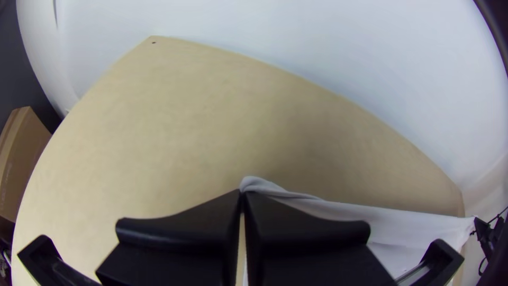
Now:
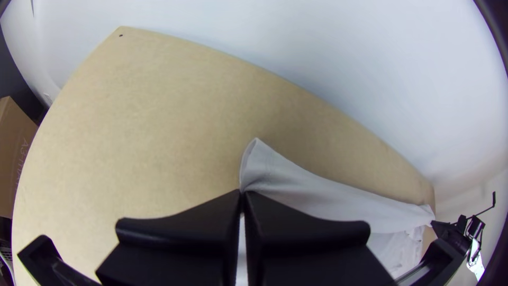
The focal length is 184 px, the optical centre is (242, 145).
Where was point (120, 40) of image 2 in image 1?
[152, 47]
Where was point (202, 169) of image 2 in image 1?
[253, 171]
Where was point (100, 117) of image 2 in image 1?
[132, 116]
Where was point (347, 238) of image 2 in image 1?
on the gripper
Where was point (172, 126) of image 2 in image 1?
[215, 127]
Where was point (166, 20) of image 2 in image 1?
[199, 29]
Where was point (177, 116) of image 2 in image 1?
[220, 117]
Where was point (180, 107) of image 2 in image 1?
[222, 108]
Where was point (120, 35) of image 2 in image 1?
[153, 42]
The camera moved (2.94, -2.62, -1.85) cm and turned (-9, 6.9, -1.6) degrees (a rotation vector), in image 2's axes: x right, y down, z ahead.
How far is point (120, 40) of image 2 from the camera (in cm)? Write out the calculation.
Same point in image 1: (152, 47)
Lens distortion: too large to triangulate
Estimated depth ≈ 20.3 cm
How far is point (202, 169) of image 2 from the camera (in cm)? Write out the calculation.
Same point in image 1: (253, 171)
Lens distortion: small
With the camera's turn undone = (253, 171) rotated by (9, -6.9, 1.6) degrees = (230, 142)
Parallax in x = 230 − 202 = 28 px
Pixels from centre = 230 − 242 = -12 px
Depth = (focal length × move right − pixels from centre × move ahead) ÷ parallax = (184 × 2.94 − (-12) × (-1.85)) ÷ 28 = (540.96 − 22.2) ÷ 28 = 518.76 ÷ 28 = 18.5 cm
